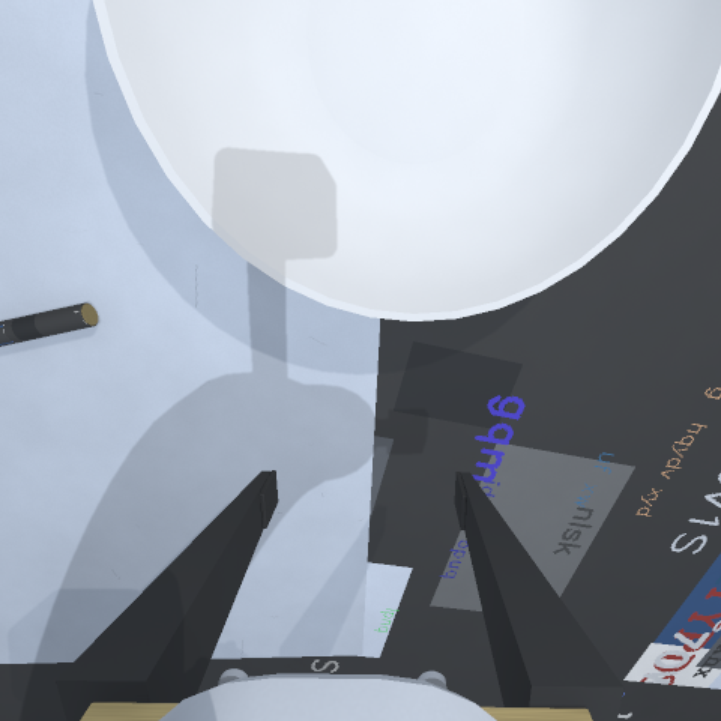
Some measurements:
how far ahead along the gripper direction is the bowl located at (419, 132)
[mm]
35 millimeters

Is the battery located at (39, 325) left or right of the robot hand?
Left

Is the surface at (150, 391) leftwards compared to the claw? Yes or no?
Yes

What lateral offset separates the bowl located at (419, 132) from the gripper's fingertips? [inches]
Right 0.8 inches

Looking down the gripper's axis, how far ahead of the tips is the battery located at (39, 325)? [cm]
2.8 centimeters

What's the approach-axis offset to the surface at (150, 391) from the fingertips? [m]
0.046 meters

